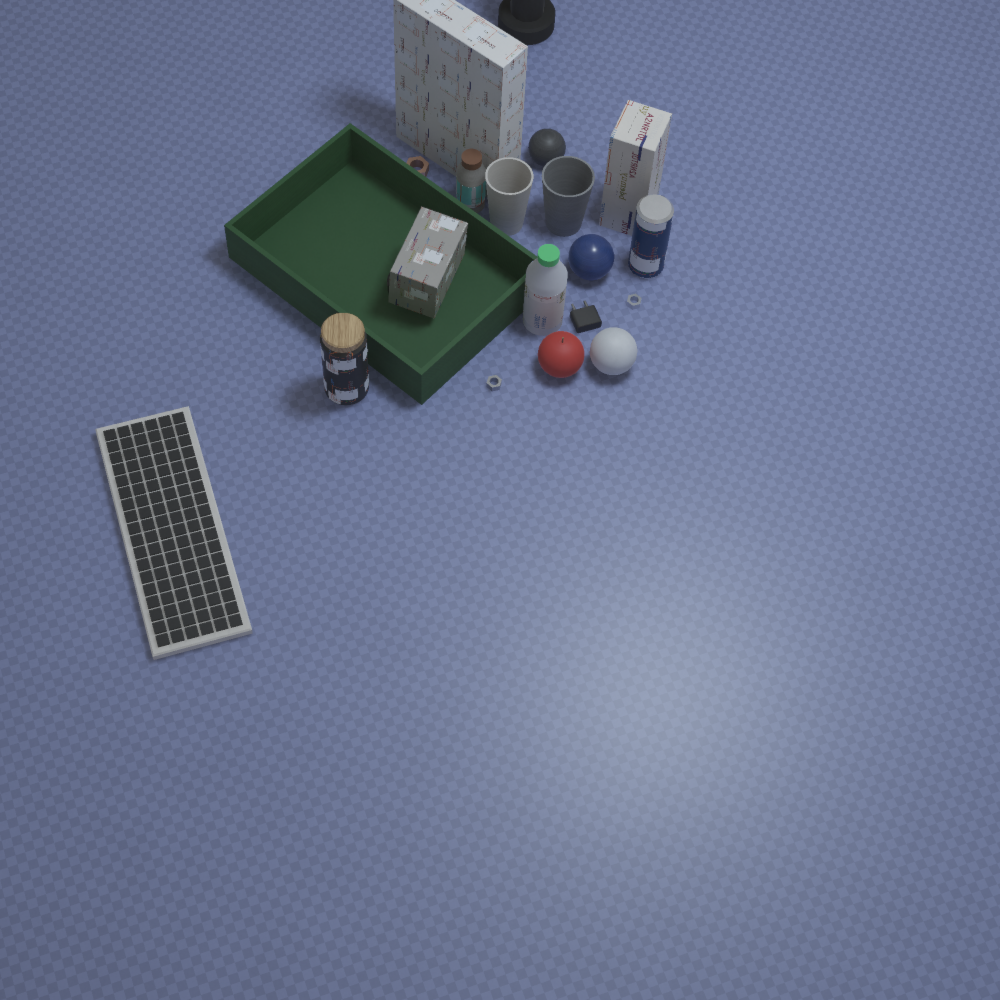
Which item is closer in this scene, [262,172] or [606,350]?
[606,350]

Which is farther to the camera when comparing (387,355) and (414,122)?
(414,122)

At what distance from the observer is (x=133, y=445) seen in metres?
2.488

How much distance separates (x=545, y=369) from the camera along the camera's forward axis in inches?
100.82

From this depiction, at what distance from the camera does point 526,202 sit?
265.7cm

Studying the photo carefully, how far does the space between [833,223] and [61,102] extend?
118.8 cm

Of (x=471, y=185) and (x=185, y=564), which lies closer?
(x=185, y=564)

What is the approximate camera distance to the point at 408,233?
2703mm

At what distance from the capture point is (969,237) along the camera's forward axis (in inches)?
107.83

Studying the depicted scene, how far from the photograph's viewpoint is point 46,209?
2.707m

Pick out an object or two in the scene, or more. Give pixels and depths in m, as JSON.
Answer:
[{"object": "can", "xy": [650, 236], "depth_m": 2.592}, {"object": "box", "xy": [457, 83], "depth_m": 2.590}]

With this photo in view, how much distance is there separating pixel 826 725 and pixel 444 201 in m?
0.933

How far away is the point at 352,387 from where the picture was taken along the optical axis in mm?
2510

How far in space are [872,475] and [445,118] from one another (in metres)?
0.803

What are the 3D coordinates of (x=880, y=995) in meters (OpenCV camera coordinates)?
(0.449, 0.584, 2.164)

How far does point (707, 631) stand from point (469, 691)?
1.059 ft

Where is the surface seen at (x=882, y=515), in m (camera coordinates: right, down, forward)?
(0.520, 0.021, 2.493)

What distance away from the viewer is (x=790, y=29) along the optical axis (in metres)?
2.939
